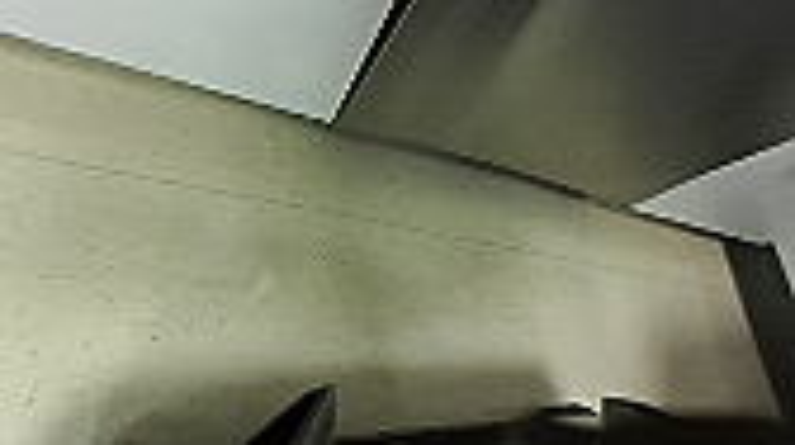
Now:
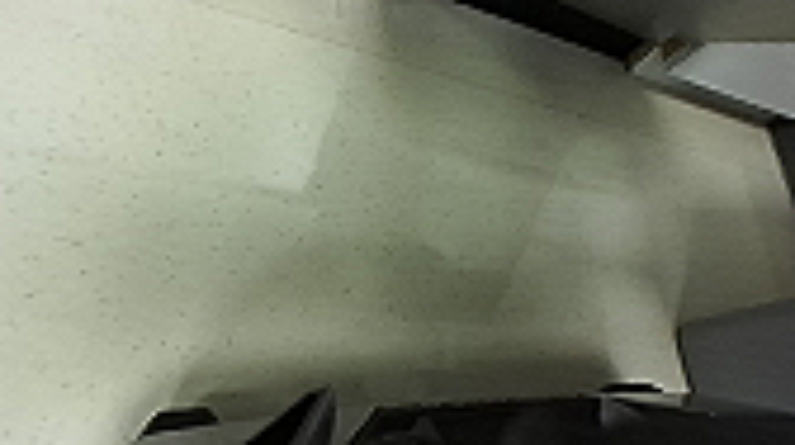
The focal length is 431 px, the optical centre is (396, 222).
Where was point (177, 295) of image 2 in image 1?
[108, 315]
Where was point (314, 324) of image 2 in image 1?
[256, 344]
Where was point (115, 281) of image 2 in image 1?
[39, 300]
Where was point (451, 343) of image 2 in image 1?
[396, 362]
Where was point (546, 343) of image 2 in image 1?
[489, 361]
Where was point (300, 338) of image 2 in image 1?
[240, 359]
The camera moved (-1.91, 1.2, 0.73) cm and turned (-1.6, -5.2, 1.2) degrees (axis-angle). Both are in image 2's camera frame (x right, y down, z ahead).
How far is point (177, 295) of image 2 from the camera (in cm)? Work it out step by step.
Same point in image 1: (108, 315)
Lens distortion: small
Corrected for the turn = (108, 315) rotated by (1.6, 5.2, -1.2) degrees = (165, 303)
Disparity in x = 165 - 177 = -12 px
Pixels from centre = 165 - 396 = -231 px
Depth = (focal length × move right - pixels from centre × move ahead) / disparity = (431 × (-1.91) - (-231) × 0.73) / (-12) = (-823.21 - (-168.63)) / (-12) = -654.58 / (-12) = 54.5 cm
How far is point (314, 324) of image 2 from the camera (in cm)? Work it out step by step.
Same point in image 1: (256, 344)
Lens distortion: small
Corrected for the turn = (256, 344) rotated by (1.6, 5.2, -1.2) degrees = (301, 331)
Disparity in x = 301 - 314 = -13 px
Pixels from centre = 301 - 396 = -95 px
Depth = (focal length × move right - pixels from centre × move ahead) / disparity = (431 × (-1.91) - (-95) × 0.73) / (-13) = (-823.21 - (-69.35)) / (-13) = -753.86 / (-13) = 58.0 cm
